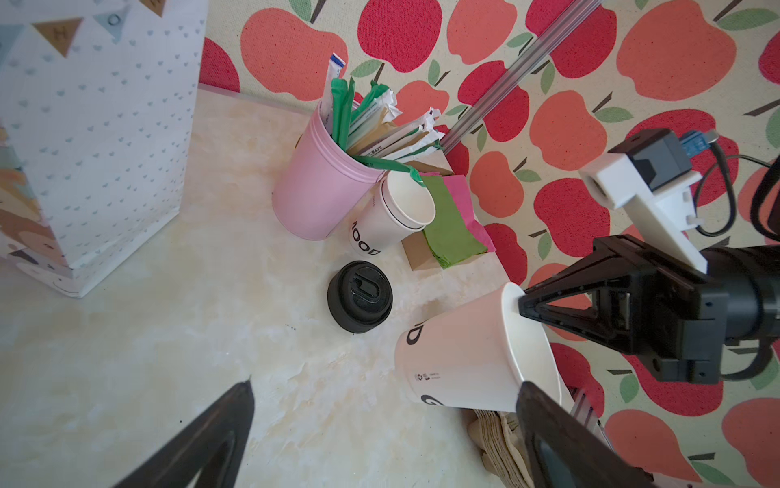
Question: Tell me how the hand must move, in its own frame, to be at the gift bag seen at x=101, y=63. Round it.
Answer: 13 centimetres to the left, 10 centimetres up and 9 centimetres forward.

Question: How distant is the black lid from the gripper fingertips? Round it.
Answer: 27 centimetres.

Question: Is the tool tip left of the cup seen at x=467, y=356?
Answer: Yes.

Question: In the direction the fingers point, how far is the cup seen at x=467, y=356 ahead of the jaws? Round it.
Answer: 9 centimetres.

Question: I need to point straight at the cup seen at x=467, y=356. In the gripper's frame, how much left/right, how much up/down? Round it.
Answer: 7 centimetres to the right and 9 centimetres down.

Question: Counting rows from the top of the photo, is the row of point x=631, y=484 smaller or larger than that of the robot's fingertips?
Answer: Larger.

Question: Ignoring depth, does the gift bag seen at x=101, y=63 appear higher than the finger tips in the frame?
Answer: Yes.

